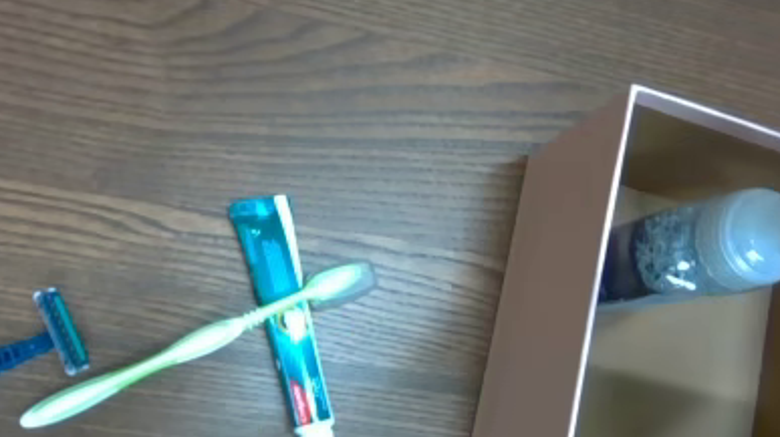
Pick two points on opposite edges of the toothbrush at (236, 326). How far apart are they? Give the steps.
Actual size ≈ 18.9 cm
Endpoints: (21, 418), (371, 270)
Size in the image = √((371 - 21)² + (418 - 270)²) = 380 px
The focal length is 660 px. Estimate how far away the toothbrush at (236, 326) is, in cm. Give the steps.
Depth = focal length · actual size / size in the image = 660 · 18.9 / 380 = 32.8 cm
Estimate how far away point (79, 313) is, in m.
0.335
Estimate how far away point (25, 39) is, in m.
0.341
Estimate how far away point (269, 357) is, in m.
0.353
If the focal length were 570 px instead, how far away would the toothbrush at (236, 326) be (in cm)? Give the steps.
Depth = focal length · actual size / size in the image = 570 · 18.9 / 380 = 28.4 cm
